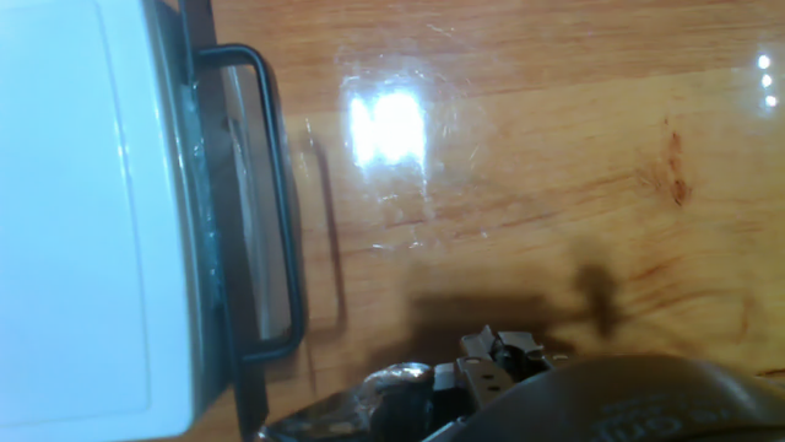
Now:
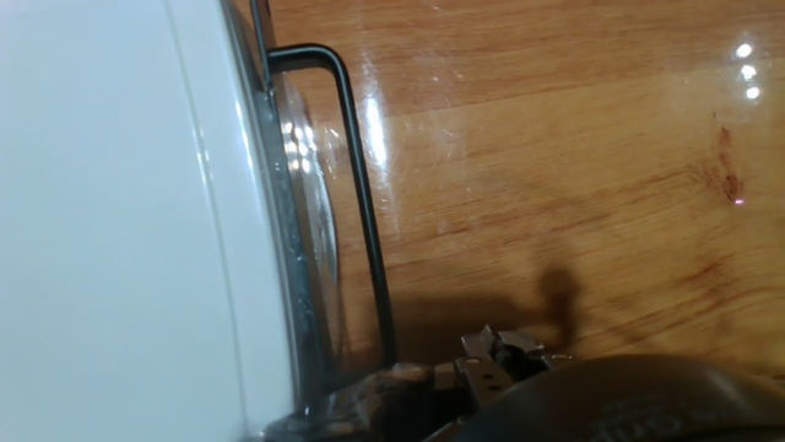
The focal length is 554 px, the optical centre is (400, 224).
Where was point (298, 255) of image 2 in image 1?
[213, 231]
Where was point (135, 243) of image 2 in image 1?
[62, 212]
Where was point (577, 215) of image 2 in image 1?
[526, 212]
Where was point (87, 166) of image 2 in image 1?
[25, 145]
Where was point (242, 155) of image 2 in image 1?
[155, 140]
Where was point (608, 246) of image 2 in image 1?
[556, 242]
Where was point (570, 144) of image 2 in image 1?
[523, 144]
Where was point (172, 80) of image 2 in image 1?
[98, 73]
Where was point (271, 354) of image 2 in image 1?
[174, 313]
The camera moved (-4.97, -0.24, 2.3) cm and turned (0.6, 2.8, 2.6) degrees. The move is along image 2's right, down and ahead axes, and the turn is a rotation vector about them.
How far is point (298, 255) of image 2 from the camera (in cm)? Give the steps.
In image 1: (213, 231)
Lens distortion: small
Corrected for the turn = (213, 231) rotated by (-0.6, -2.8, -2.6) degrees = (183, 246)
Disparity in x = 183 - 298 = -115 px
Pixels from centre = 183 - 400 = -217 px
Depth = (focal length · move right - pixels from centre · move ahead) / disparity = (554 · (-4.97) - (-217) · 2.3) / (-115) = (-2753.38 - (-499.1)) / (-115) = -2254.28 / (-115) = 19.6 cm
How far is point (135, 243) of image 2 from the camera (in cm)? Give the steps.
In image 1: (62, 212)
Lens distortion: small
Corrected for the turn = (62, 212) rotated by (-0.6, -2.8, -2.6) degrees = (24, 234)
Disparity in x = 24 - 135 = -111 px
Pixels from centre = 24 - 400 = -376 px
Depth = (focal length · move right - pixels from centre · move ahead) / disparity = (554 · (-4.97) - (-376) · 2.3) / (-111) = (-2753.38 - (-864.8)) / (-111) = -1888.58 / (-111) = 17.0 cm
